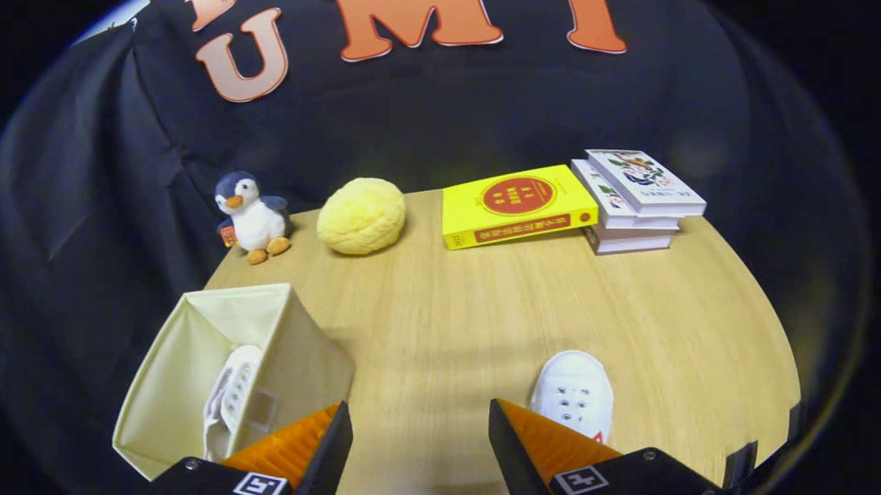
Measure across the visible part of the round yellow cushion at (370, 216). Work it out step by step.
Physical size ~ 16.1 cm
Edge pixels: (317, 216), (406, 216)
Size in pixels = 406 - 317 = 89 px
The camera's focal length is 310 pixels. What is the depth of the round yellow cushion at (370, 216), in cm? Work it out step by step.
Distance = focal length * physical size / size in pixels = 310 * 16.1 / 89 = 56.1 cm
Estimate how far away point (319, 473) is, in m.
0.08
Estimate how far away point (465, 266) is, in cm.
50.4
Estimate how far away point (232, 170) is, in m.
0.85
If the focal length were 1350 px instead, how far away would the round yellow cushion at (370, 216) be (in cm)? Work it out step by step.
Distance = focal length * physical size / size in pixels = 1350 * 16.1 / 89 = 244.2 cm
